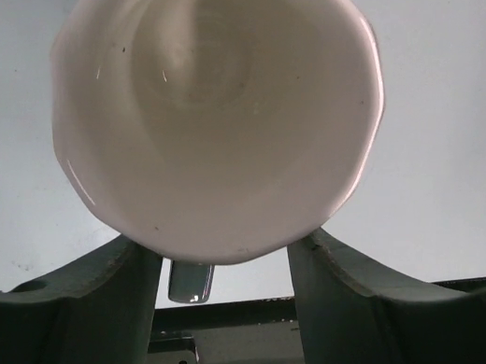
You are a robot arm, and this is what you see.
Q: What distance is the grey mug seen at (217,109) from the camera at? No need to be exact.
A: ~193 millimeters
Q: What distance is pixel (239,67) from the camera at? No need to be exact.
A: ~186 millimeters
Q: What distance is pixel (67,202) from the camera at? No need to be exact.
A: ~217 millimeters
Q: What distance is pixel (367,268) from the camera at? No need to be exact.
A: ~89 millimeters
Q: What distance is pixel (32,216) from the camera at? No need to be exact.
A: ~218 millimeters
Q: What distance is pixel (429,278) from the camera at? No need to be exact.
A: ~282 millimeters
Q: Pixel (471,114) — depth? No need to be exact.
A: ~226 millimeters
